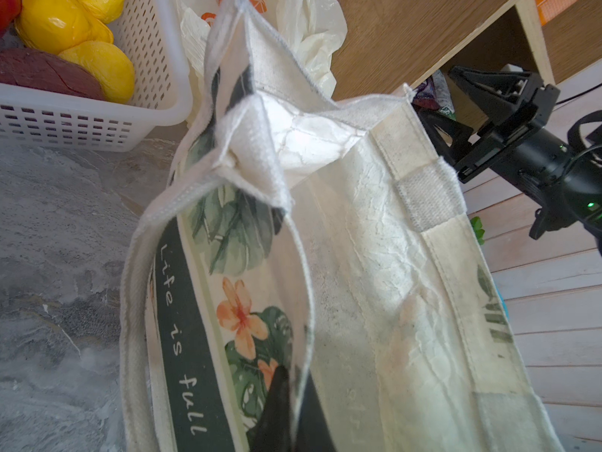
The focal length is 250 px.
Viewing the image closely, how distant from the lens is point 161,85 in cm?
25.5

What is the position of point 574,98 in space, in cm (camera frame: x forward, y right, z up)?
(51.0, 51.7, 22.5)

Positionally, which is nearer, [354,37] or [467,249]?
[467,249]

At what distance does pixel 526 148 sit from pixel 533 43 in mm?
109

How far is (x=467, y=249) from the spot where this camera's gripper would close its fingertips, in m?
0.143

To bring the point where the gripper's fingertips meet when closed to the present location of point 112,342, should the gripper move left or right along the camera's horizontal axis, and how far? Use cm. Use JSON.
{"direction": "left", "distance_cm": 16.7}

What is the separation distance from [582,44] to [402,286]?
50.4 cm

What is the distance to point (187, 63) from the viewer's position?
0.251m

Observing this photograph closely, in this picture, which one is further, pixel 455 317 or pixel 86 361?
pixel 86 361

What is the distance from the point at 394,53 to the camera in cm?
28.8

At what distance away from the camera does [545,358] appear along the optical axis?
0.580 m

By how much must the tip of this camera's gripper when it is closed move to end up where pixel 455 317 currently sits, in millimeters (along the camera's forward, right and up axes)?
(71, 102, -1)

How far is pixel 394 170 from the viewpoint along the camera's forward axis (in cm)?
16.5

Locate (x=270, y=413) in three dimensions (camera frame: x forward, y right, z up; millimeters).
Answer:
(66, -8, -47)

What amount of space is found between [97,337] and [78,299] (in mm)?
36

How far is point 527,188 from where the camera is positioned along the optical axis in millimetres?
293

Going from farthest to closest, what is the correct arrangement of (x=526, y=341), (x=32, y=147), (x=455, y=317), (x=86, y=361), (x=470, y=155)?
(x=526, y=341) > (x=470, y=155) > (x=32, y=147) > (x=86, y=361) > (x=455, y=317)

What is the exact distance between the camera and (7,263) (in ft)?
0.641

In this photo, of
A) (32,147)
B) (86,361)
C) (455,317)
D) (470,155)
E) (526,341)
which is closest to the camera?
(455,317)

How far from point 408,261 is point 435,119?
0.253 metres

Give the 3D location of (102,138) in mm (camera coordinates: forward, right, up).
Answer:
(238, -192, 79)

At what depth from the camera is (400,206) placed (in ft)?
0.568

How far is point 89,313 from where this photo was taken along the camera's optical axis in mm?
217

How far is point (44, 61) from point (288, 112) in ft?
0.774

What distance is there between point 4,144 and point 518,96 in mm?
489

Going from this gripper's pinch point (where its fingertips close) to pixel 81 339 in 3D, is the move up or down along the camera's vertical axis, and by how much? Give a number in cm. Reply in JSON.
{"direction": "down", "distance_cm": 3.8}

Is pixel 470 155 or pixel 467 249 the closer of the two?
pixel 467 249
